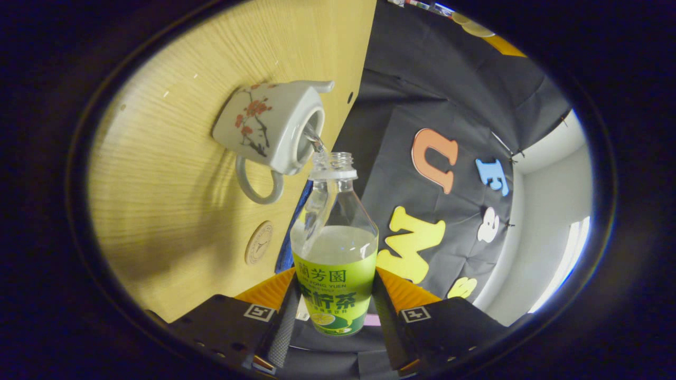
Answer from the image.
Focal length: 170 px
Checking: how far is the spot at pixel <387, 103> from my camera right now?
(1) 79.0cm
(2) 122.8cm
1
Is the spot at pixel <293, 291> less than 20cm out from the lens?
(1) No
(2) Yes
2
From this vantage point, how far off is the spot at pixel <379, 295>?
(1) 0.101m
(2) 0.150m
1
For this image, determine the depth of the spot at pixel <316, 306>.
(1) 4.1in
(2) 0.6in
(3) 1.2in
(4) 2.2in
1
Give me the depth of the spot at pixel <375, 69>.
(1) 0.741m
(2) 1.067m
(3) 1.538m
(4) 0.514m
1
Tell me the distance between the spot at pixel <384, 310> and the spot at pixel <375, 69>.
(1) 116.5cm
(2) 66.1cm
1
